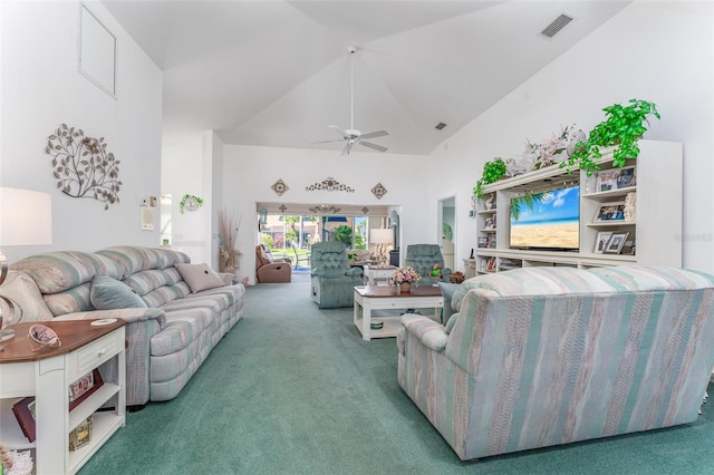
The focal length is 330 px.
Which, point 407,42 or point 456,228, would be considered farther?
point 456,228

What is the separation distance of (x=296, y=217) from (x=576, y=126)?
9265 mm

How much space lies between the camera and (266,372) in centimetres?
269

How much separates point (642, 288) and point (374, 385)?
5.76 ft

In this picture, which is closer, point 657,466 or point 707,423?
point 657,466

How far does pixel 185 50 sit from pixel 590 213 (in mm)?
5116

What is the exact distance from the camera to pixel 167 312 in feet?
9.29

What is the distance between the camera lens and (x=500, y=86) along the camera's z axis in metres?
5.09

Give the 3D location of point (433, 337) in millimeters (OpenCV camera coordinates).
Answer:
(412, 539, 1775)

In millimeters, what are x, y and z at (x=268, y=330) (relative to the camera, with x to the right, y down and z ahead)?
(-1056, 1110, 3918)

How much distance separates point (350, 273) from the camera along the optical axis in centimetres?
533

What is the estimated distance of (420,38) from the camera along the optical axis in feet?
15.0

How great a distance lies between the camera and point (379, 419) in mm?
1998

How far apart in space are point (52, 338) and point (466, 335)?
6.07 feet

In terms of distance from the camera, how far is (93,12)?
294 centimetres

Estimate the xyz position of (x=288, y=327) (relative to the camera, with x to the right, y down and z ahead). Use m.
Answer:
(-0.85, 1.11, 4.06)

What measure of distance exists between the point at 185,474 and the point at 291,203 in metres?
6.89

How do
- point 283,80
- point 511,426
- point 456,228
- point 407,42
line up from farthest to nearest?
point 456,228 > point 283,80 > point 407,42 > point 511,426

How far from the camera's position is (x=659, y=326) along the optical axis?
1.56 m

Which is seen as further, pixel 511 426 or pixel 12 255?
pixel 12 255

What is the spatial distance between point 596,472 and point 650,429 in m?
0.63

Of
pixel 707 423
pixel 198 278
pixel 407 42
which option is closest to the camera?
pixel 707 423

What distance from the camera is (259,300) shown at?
19.1ft
